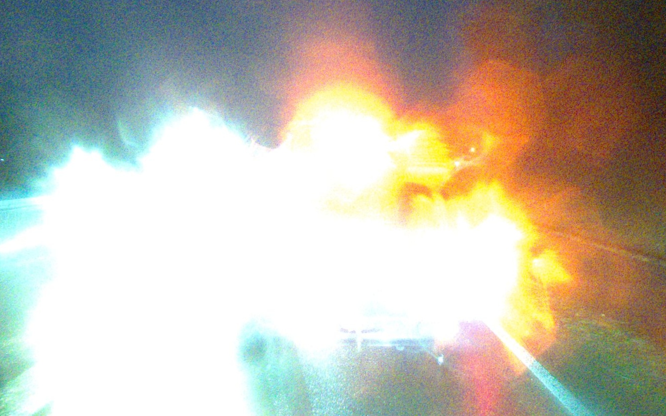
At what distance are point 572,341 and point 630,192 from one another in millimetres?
16522

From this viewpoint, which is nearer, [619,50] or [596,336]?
[596,336]

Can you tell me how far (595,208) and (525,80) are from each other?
14.3m

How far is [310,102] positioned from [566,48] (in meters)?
26.8

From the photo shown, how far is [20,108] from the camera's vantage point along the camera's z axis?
1196 inches

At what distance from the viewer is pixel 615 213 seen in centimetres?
2111

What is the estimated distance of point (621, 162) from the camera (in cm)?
2447

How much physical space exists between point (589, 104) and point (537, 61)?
750 centimetres

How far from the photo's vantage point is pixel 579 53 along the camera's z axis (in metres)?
29.1

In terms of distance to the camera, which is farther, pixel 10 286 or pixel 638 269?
pixel 638 269

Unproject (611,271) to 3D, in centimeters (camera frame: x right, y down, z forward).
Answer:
(391, 85, 1124)

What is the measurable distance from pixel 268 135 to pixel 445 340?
1716 mm

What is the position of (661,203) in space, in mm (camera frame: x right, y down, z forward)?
(7943, -101, 19275)

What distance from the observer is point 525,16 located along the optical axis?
3575cm

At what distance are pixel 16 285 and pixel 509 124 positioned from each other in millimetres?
30372

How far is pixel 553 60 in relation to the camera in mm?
34421

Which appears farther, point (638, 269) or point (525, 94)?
point (525, 94)

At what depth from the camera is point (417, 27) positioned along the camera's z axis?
5.26 meters

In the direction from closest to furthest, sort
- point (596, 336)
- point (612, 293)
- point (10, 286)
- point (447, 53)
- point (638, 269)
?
point (447, 53) < point (596, 336) < point (612, 293) < point (10, 286) < point (638, 269)

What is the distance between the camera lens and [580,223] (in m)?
22.1

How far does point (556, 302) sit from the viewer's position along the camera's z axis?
860cm

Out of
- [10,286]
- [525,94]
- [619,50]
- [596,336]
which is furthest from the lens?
[525,94]

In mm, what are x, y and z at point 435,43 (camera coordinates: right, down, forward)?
(666, -1015, 5155)
